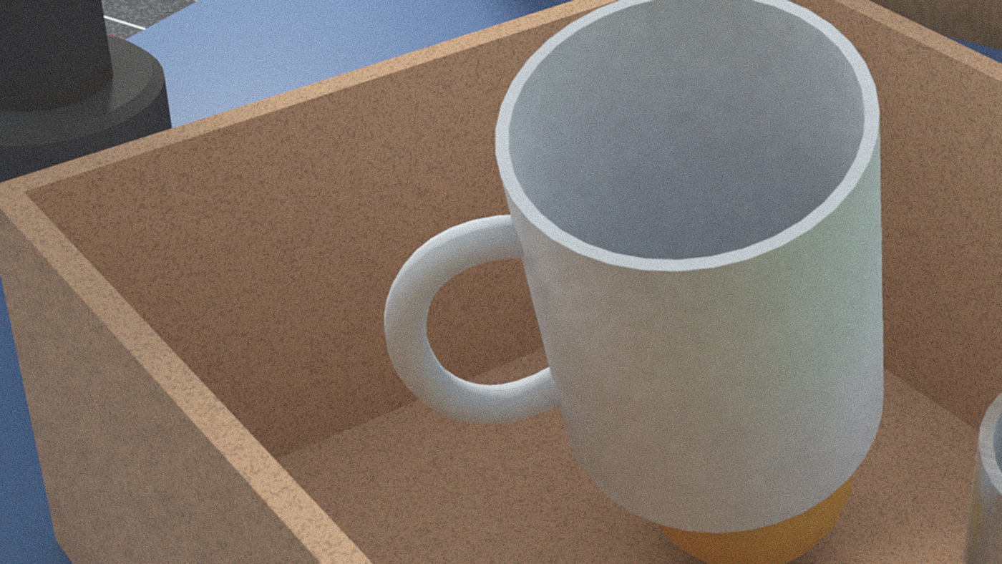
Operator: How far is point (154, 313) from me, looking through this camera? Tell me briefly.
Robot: Roughly 52.9 centimetres from the viewpoint.
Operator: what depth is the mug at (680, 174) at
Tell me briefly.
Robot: Approximately 49.1 centimetres.
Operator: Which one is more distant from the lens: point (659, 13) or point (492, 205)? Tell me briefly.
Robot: It's point (492, 205).
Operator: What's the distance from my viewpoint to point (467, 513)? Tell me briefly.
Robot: That's 55.5 centimetres.
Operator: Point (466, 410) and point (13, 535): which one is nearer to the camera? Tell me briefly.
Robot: Point (466, 410), by the look of it.
